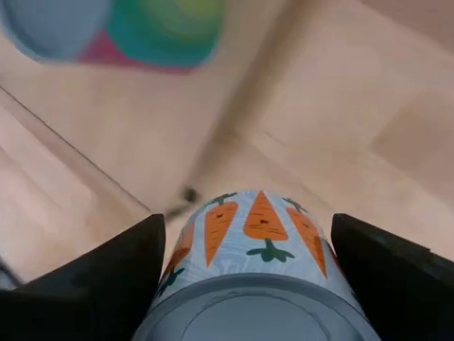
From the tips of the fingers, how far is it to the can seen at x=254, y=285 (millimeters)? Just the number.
43

